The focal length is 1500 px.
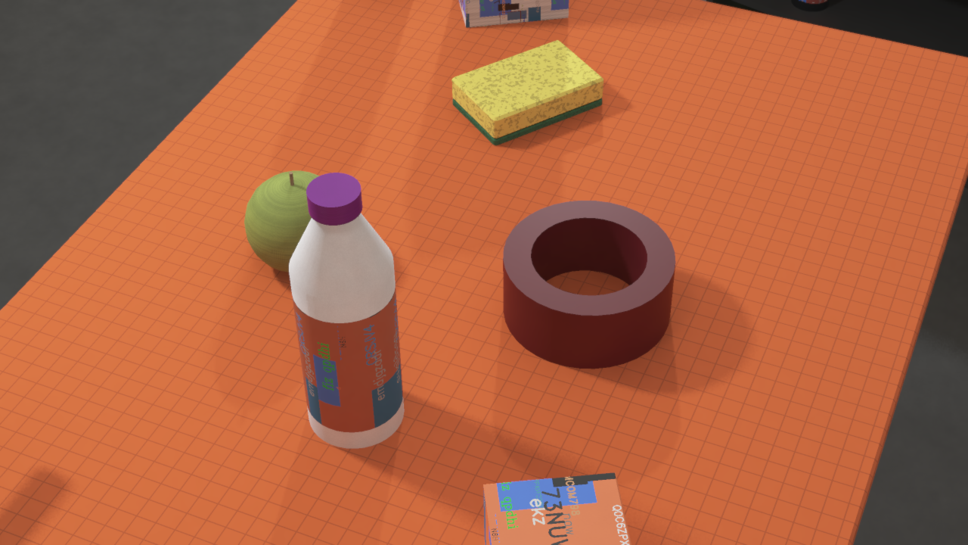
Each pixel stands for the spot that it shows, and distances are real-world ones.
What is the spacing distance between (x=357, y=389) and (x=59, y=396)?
20.9cm

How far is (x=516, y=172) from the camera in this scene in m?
1.120

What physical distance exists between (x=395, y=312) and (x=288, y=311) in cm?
15.6

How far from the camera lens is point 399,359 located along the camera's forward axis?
2.978 feet

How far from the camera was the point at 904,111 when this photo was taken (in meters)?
1.170

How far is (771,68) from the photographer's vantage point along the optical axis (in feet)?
3.986

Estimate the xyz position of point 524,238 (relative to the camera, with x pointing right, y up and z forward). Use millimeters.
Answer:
(27, 22, 992)

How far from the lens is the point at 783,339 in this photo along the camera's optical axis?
0.988 meters

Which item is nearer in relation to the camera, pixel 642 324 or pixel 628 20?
pixel 642 324

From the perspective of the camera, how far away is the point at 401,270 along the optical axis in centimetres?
104.2

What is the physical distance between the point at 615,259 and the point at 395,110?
0.824 feet

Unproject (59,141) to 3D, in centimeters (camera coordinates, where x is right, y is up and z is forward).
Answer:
(-69.3, 21.3, 245.1)

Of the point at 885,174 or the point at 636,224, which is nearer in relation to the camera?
the point at 636,224

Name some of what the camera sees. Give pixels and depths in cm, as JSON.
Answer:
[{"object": "sponge", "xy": [527, 92], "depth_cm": 115.0}, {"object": "bottle", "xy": [346, 319], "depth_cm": 84.8}]

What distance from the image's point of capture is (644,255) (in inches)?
38.92

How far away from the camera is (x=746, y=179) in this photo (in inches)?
43.72

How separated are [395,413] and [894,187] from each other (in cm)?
42.5
